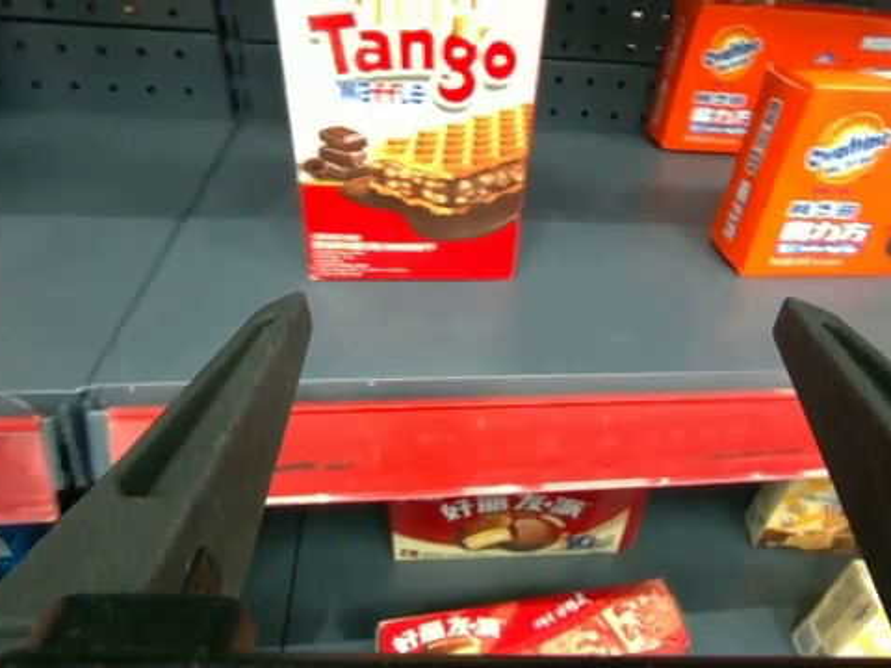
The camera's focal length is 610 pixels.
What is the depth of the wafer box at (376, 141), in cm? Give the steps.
Physical span ≈ 10.6 cm
Opposite edges: (294, 141), (529, 141)
Span in pixels = 529 - 294 = 235 px
Depth = focal length × physical span / span in pixels = 610 × 10.6 / 235 = 27.5 cm
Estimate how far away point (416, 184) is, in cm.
28.4
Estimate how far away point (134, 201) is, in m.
0.345
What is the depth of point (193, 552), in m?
0.074
